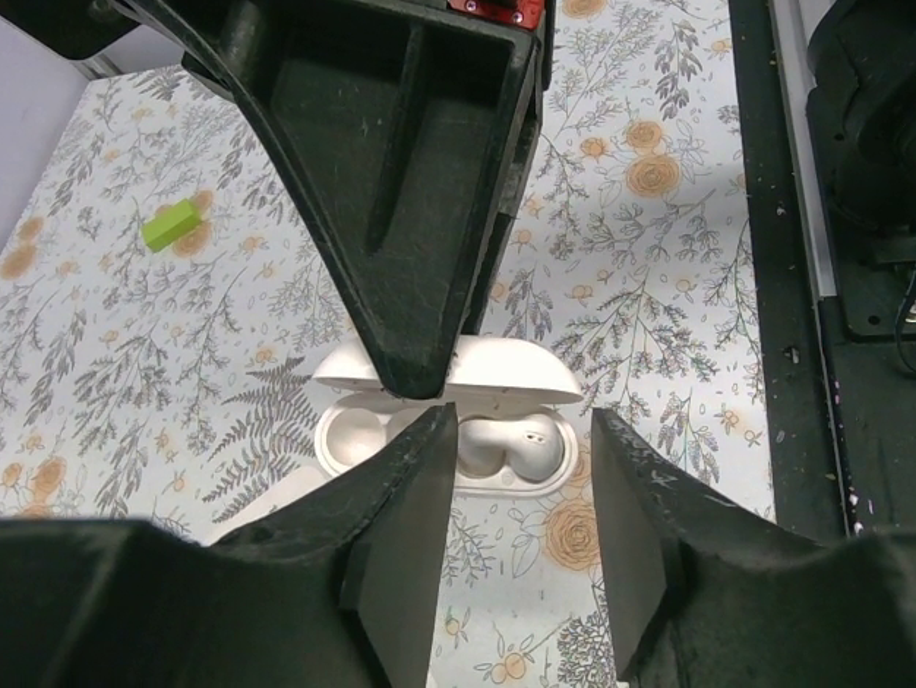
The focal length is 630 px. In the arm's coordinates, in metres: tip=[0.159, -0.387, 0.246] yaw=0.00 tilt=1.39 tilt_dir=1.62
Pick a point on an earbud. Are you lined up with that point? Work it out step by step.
Earbud: at (493, 439)
Spot straight below the gripper: (523, 426)
Gap right in the picture ~ -0.007 m
Gap up in the picture ~ -0.003 m
Picture right, in the arm's axes = (cos(yaw), sin(yaw)) = (cos(0.00), sin(0.00)) = (1.000, 0.000)
Picture up, in the arm's axes = (-sin(yaw), cos(yaw)) = (0.000, 1.000)
Move = gap right * picture right + gap up * picture up = -0.007 * (1.000, 0.000) + (-0.003) * (0.000, 1.000) = (-0.007, -0.003) m
Goal = tip + move = (0.159, -0.387) + (-0.007, -0.003) = (0.152, -0.390) m
Distance to move = sqrt((-0.007)**2 + (-0.003)**2) = 0.008 m
Lined up (within 0.02 m)? 0.008 < 0.02, so yes
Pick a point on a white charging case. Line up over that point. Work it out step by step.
White charging case: at (507, 379)
Spot straight below the gripper: (523, 426)
Gap right in the picture ~ 0.000 m
Gap up in the picture ~ 0.006 m
Picture right, in the arm's axes = (cos(yaw), sin(yaw)) = (cos(0.00), sin(0.00)) = (1.000, 0.000)
Picture up, in the arm's axes = (-sin(yaw), cos(yaw)) = (0.000, 1.000)
Move = gap right * picture right + gap up * picture up = 0.000 * (1.000, 0.000) + 0.006 * (0.000, 1.000) = (0.000, 0.006) m
Goal = tip + move = (0.159, -0.387) + (0.000, 0.006) = (0.159, -0.381) m
Distance to move = sqrt(0.000**2 + 0.006**2) = 0.006 m
Lined up to begin with (within 0.02 m)? 0.006 < 0.02, so yes
